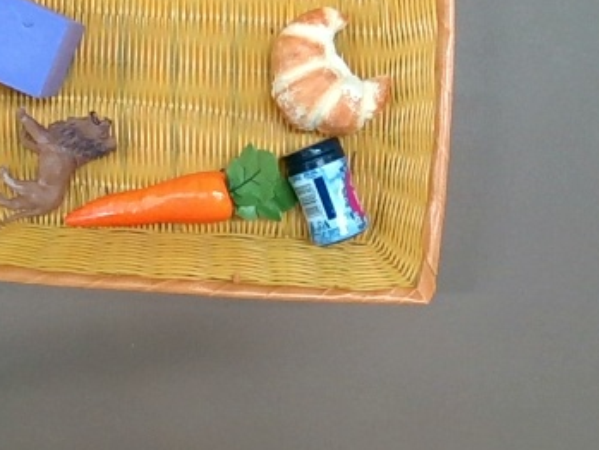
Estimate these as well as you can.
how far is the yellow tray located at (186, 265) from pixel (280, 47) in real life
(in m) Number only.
0.185

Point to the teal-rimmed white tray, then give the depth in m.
Can't see any teal-rimmed white tray

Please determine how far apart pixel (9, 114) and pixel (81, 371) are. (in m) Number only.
0.230

